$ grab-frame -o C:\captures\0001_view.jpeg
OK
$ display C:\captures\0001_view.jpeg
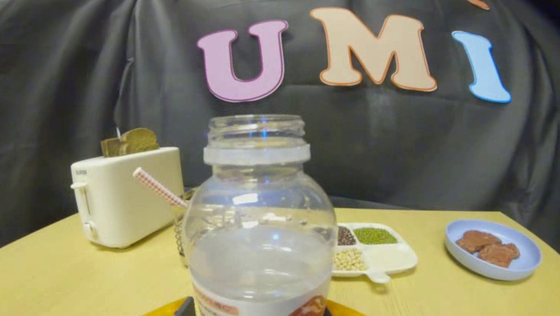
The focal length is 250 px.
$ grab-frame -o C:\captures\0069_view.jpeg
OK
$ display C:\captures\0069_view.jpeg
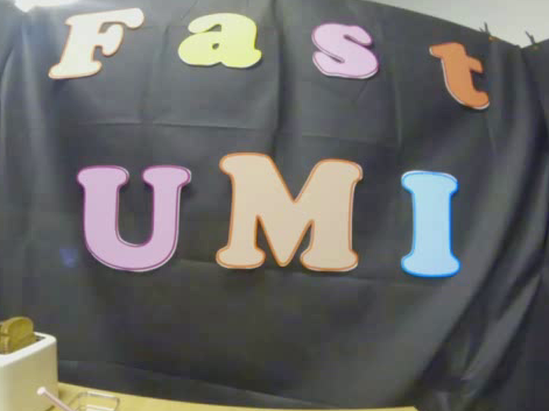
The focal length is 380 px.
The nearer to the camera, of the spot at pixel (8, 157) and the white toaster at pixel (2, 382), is the white toaster at pixel (2, 382).
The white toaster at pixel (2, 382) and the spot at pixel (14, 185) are 72.7 cm apart.
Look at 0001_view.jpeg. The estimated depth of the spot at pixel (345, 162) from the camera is 65.3 cm.
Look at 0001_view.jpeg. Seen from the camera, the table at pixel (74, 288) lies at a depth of 19.2 cm.
